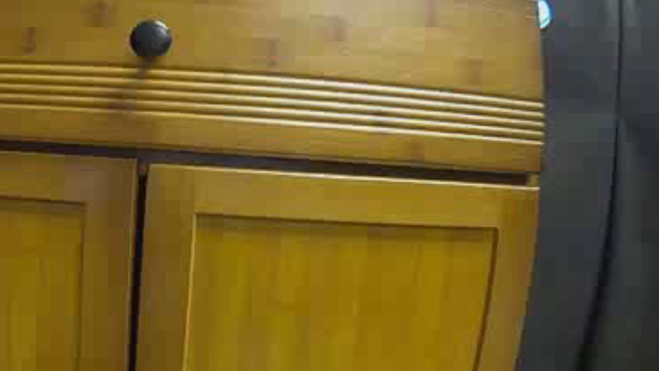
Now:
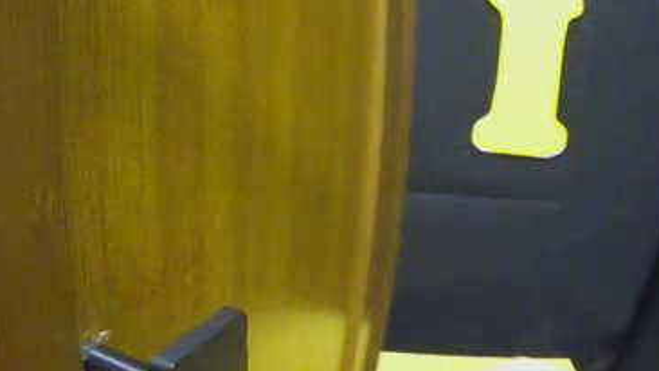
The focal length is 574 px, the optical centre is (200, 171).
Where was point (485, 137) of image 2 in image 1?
hidden
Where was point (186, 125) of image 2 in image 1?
[281, 319]
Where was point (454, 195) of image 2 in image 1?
hidden
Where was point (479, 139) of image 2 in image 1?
hidden
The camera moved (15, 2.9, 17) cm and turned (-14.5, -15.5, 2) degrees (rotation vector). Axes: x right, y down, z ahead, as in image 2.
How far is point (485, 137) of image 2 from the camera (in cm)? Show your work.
Same point in image 1: hidden, so can't triangulate
Depth ≈ 71.4 cm
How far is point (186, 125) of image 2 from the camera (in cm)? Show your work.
Same point in image 1: (281, 319)
Lens distortion: too large to triangulate
Depth ≈ 16.3 cm
